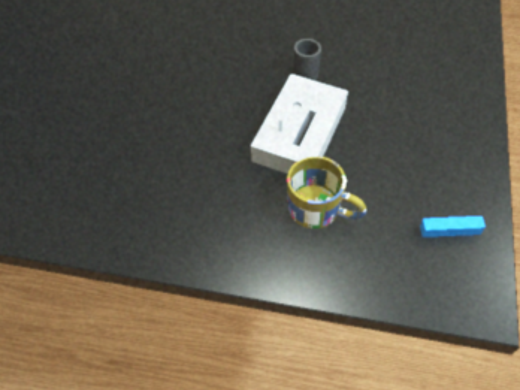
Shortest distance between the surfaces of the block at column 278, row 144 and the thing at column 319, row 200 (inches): 0.3 inches
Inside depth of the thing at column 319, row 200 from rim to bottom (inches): 2.3 inches
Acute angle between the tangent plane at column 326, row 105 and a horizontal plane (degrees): 0°
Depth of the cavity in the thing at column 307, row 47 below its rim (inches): 2.0 inches
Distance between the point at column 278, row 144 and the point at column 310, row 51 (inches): 7.6 inches
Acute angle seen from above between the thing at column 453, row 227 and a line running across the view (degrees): 2°
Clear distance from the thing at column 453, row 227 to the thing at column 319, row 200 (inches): 3.1 inches
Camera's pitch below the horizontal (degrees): 56°
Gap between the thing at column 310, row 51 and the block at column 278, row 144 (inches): 1.0 inches
